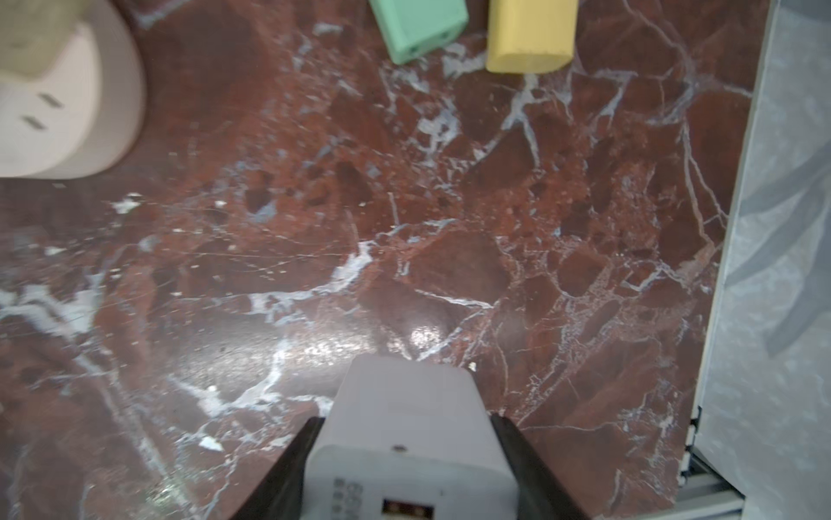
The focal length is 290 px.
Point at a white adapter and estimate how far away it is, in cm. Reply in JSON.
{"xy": [405, 457], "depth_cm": 6.8}
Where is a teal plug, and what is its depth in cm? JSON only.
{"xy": [420, 26], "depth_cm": 14.3}
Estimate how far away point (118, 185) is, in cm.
16.7
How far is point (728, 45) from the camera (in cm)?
18.7
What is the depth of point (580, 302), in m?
0.221
